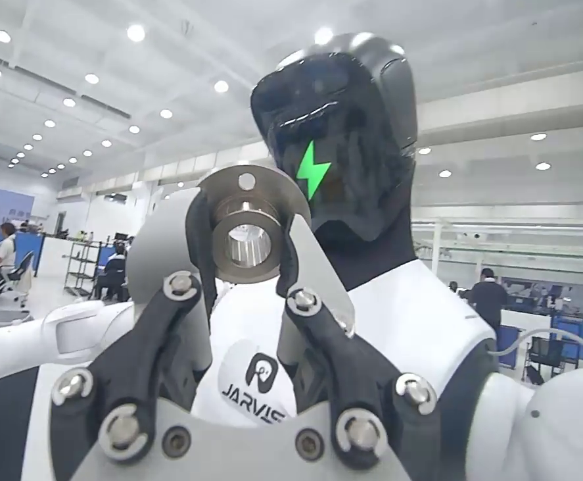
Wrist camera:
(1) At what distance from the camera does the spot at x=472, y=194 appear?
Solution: 7.86 m
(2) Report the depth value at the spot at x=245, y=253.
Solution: 0.14 m
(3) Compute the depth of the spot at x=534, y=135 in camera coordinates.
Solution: 6.43 m
